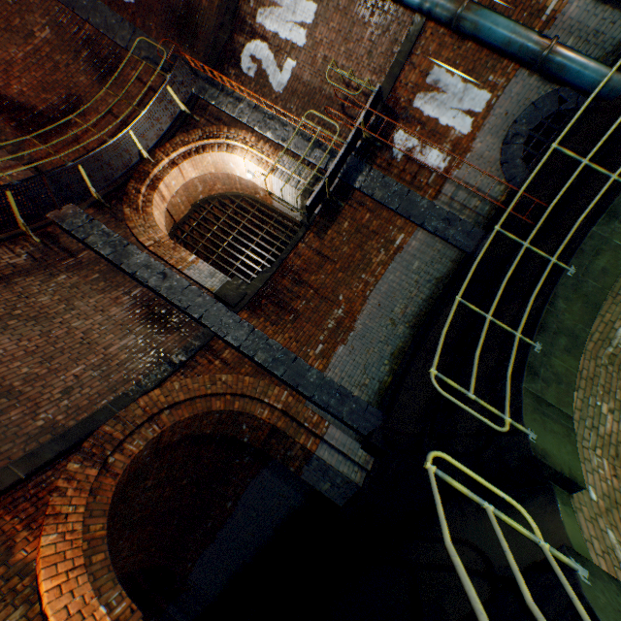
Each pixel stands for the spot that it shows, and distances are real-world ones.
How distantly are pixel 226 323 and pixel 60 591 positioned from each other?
475 cm

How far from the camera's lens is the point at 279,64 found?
873 centimetres

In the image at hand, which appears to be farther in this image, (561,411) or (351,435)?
(351,435)

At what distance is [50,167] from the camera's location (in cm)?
842

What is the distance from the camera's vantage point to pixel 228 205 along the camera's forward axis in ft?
39.0

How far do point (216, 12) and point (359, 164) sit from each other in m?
6.05

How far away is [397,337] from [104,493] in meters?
6.54

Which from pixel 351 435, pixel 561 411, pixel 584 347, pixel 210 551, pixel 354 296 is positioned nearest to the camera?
pixel 561 411

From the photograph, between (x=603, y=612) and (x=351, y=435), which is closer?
(x=603, y=612)

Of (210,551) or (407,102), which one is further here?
(210,551)

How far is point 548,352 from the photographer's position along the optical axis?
4391 millimetres

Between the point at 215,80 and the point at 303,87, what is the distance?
2.45m

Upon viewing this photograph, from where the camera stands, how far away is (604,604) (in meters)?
2.13

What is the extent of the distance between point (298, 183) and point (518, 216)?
18.3 feet

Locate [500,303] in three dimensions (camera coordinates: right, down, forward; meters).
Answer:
(3.80, -0.15, 6.23)

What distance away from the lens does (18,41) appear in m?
8.54

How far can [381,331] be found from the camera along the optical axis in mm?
7988

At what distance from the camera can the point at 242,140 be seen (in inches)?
354

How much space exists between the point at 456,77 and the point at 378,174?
276 cm

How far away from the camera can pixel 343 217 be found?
8688 mm

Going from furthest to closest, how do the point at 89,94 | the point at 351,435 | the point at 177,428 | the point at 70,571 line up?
1. the point at 89,94
2. the point at 351,435
3. the point at 177,428
4. the point at 70,571

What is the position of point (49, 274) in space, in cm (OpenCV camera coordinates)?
(-568, -79, 677)

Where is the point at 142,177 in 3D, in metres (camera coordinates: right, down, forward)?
(-4.75, -3.77, 8.77)
